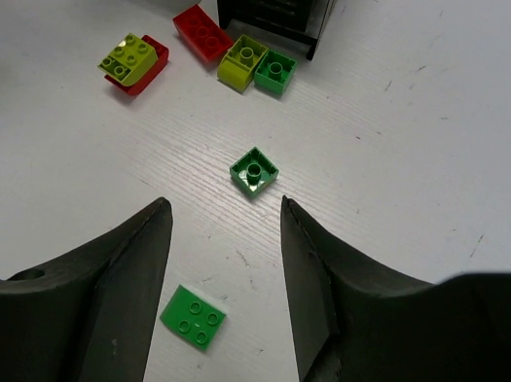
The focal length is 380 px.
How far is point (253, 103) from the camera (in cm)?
38.7
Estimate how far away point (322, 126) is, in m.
0.379
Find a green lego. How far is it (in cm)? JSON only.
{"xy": [195, 320], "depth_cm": 30.3}
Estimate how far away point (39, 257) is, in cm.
33.8
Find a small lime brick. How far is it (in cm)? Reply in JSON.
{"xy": [131, 57], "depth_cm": 36.1}
